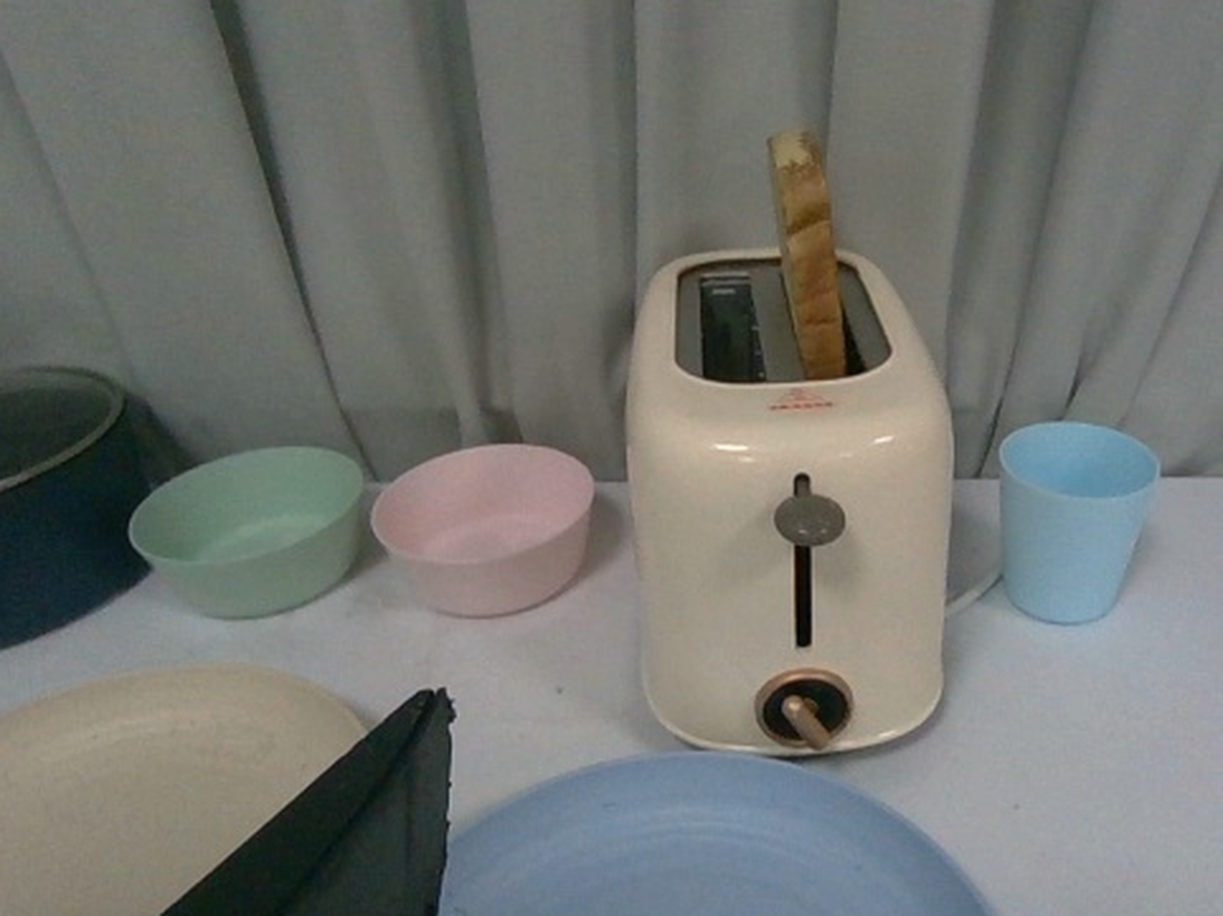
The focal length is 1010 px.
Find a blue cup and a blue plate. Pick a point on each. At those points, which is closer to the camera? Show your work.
Blue cup: pixel (1054, 508), depth ≈ 47.8 cm
Blue plate: pixel (676, 907), depth ≈ 36.9 cm
Depths: 36.9 < 47.8
Answer: blue plate
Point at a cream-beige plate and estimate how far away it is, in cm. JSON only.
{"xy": [85, 805], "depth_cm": 41.9}
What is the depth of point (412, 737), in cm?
8.9
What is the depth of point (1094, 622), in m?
0.518
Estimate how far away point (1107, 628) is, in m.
0.514
